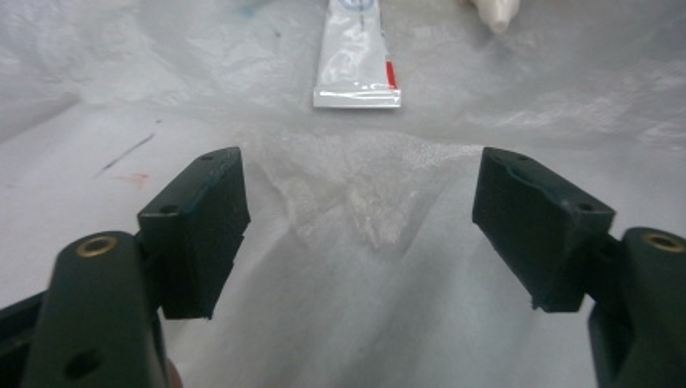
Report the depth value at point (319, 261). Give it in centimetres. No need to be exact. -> It's about 11 cm away.
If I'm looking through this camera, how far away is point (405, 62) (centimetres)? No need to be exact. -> Maybe 15 cm.
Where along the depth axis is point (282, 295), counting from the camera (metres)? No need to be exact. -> About 0.11 m from the camera.
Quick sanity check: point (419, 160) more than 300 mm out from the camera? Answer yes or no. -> no
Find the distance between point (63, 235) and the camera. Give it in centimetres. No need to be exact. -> Roughly 12 cm from the viewpoint.
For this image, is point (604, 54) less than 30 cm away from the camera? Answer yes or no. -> yes
